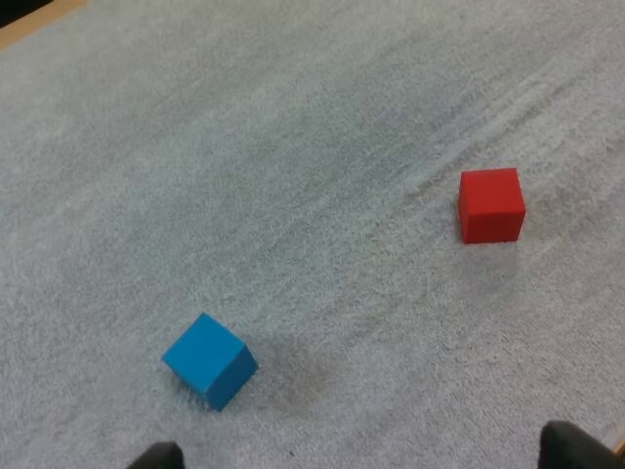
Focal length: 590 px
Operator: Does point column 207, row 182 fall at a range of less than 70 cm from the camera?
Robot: yep
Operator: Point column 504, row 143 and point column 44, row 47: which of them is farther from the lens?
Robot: point column 44, row 47
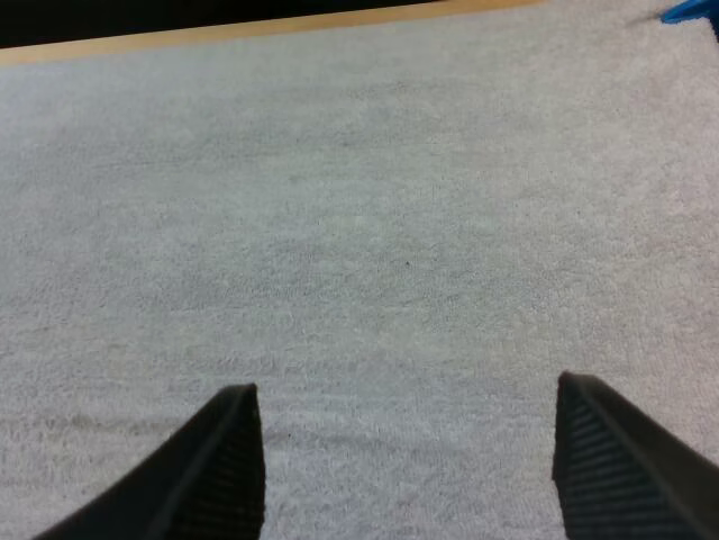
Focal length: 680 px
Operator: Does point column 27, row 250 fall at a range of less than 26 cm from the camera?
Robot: nope
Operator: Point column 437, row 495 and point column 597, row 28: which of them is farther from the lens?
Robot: point column 597, row 28
